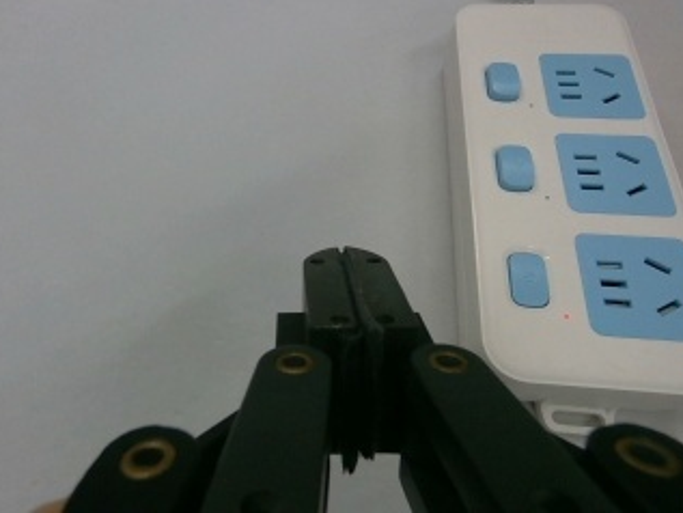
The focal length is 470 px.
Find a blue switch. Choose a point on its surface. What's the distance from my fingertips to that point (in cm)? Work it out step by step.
Where the fingertips would meet: pixel (343, 285), depth ≈ 11.4 cm
Blue switch: pixel (526, 272), depth ≈ 14.8 cm
Forward = object depth − fingertip depth = 14.8 − 11.4 = 3.4 cm
Right of the fingertips ≈ 6.1 cm
Down from the fingertips ≈ -0.2 cm
Distance = √(forward² + right² + down²) = √(3.4² + 6.1² + (-0.2)²) = 7.0 cm
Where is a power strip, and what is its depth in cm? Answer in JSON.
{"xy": [593, 322], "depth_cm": 13.9}
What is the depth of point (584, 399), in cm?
14.0
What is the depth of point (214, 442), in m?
0.06
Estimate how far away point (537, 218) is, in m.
0.16
